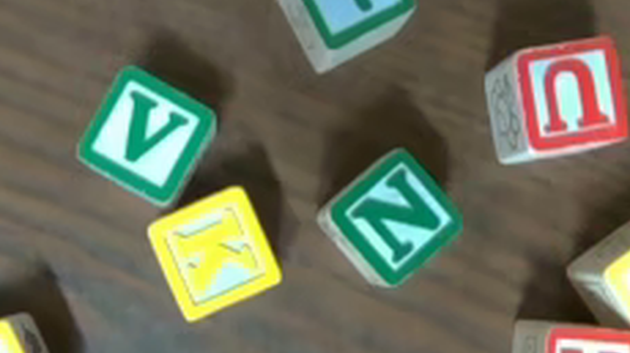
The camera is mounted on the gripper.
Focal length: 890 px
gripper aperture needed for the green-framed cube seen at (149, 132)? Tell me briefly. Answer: Looks like 3.2 centimeters.
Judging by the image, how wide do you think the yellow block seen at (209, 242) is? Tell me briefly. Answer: The yellow block seen at (209, 242): about 3.0 centimeters.
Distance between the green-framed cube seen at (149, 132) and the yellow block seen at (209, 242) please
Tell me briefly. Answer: roughly 3.5 centimeters
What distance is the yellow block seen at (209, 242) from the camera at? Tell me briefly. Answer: Looks like 25.2 centimeters.
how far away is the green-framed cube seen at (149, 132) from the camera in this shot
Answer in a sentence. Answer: The depth is 25.1 centimeters.
